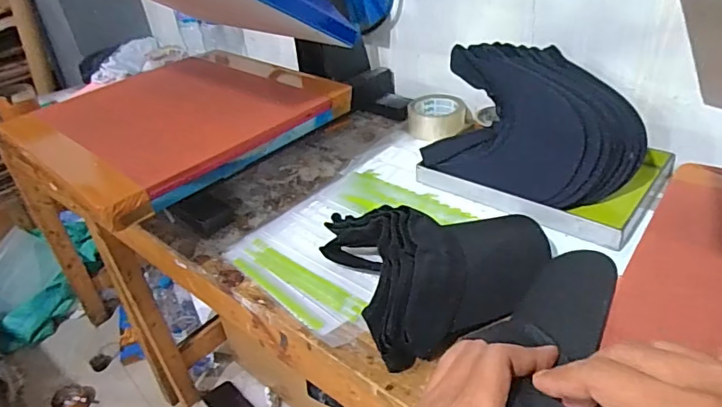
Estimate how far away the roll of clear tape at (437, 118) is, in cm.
91.5
